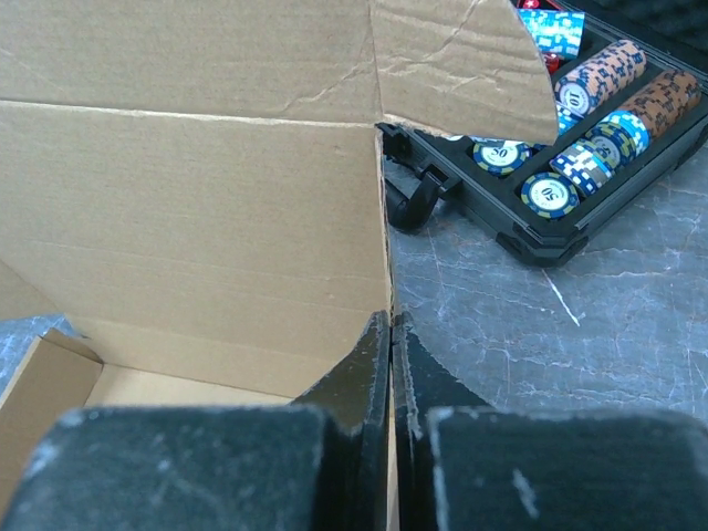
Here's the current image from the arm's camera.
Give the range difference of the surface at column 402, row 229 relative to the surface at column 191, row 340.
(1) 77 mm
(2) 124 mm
1
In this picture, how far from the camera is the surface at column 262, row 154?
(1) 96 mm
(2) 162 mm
2
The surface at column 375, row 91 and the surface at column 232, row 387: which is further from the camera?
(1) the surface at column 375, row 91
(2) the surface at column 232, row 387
2
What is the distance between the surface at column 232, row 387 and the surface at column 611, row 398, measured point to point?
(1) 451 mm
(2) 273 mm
2
